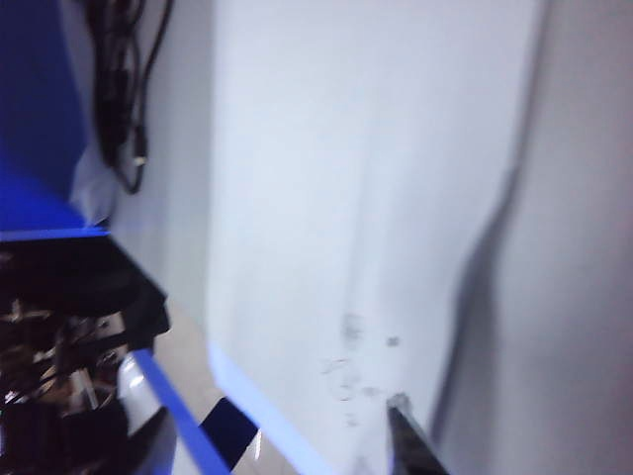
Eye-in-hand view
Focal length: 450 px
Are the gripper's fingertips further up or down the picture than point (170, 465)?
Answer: In the picture, the gripper's fingertips appear further up.
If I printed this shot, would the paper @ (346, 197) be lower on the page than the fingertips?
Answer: No.
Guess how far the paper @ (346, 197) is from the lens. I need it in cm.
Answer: 18.0 centimetres from the camera.
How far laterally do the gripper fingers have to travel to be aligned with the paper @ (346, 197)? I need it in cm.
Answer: From here, 1.7 centimetres right.
